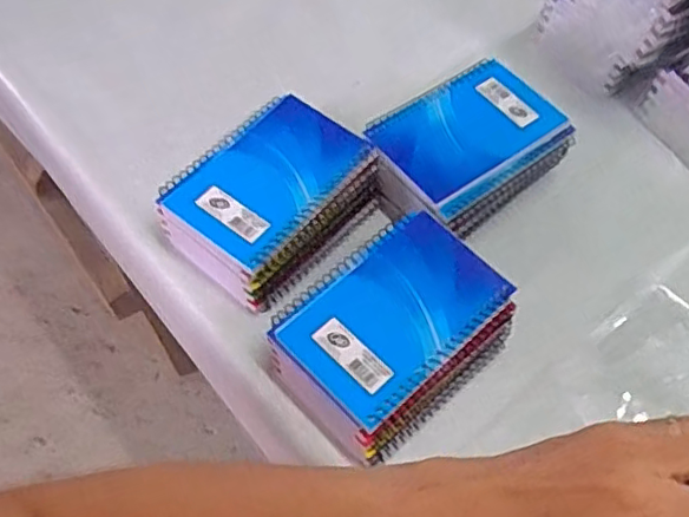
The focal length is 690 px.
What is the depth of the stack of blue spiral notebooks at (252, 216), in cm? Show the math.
Endpoints: (200, 270), (344, 126)
Actual span ≈ 14.6 cm
Apparent span = √((344 − 200)² + (270 − 126)²) = 204 px
Depth = focal length × actual span ÷ apparent span = 690 × 14.6 ÷ 204 = 49.4 cm
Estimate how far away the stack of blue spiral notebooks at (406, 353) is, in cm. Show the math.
Endpoints: (308, 414), (476, 253)
Actual span ≈ 15.0 cm
Apparent span = √((476 − 308)² + (414 − 253)²) = 233 px
Depth = focal length × actual span ÷ apparent span = 690 × 15.0 ÷ 233 = 44.4 cm
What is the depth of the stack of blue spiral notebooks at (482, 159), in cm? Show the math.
Endpoints: (407, 189), (533, 88)
Actual span ≈ 12.2 cm
Apparent span = √((533 − 407)² + (189 − 88)²) = 161 px
Depth = focal length × actual span ÷ apparent span = 690 × 12.2 ÷ 161 = 52.3 cm
